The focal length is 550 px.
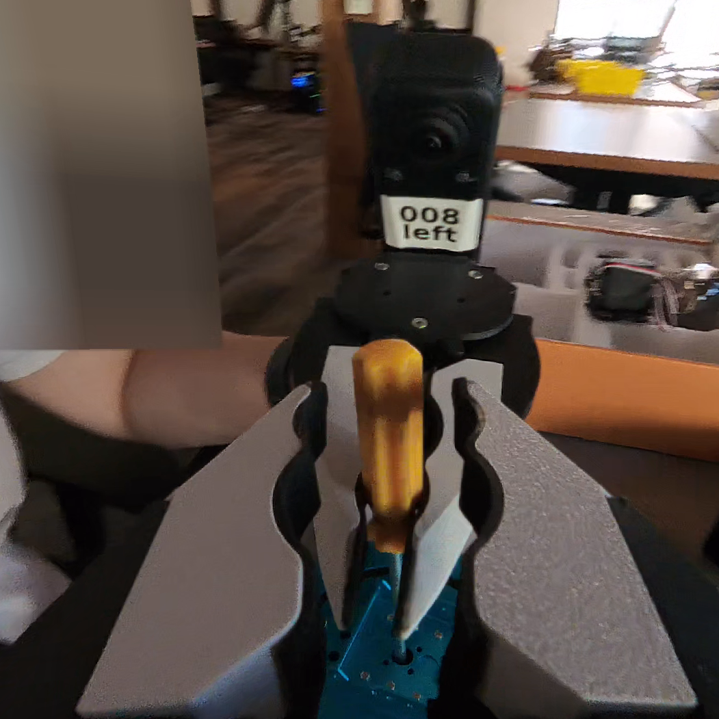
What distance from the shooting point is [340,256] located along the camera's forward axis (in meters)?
2.993

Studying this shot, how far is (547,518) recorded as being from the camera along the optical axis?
3.32 inches

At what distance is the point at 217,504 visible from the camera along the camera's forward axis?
92 mm

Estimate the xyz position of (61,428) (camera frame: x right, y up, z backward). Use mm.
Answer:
(-285, -73, -553)

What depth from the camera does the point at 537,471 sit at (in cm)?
9.5

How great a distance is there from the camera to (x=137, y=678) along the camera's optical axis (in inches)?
2.48

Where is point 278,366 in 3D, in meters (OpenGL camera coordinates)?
(-0.045, -0.007, -0.324)

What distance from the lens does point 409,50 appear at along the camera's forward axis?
0.186 m

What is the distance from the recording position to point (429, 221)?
0.228 metres

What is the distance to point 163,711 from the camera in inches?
2.34

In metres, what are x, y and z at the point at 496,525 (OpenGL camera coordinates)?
(0.022, -0.027, -0.084)

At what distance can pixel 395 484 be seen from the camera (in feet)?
0.484
